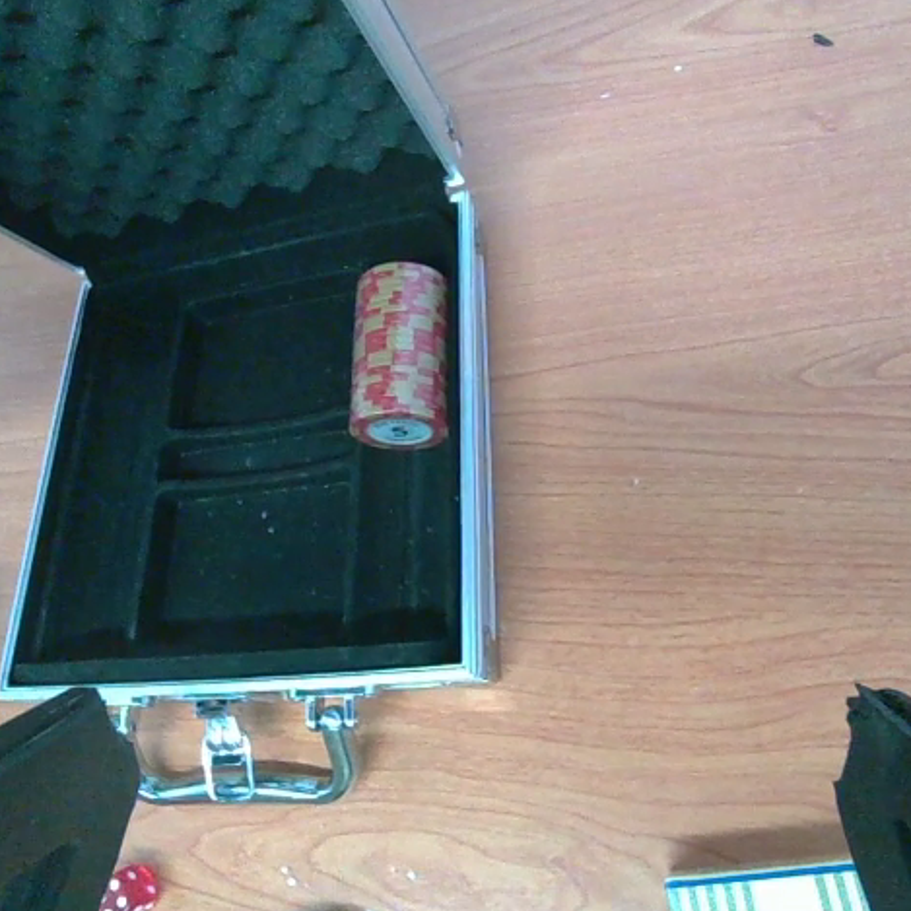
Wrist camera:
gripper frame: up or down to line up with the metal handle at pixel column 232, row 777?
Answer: Down.
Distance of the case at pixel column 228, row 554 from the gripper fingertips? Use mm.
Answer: 259 mm.
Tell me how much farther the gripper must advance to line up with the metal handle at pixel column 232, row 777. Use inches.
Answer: 5.2 in.
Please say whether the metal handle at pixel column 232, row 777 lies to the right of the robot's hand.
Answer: No.
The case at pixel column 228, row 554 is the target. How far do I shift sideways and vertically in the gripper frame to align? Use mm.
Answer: Left: 111 mm, then down: 108 mm.
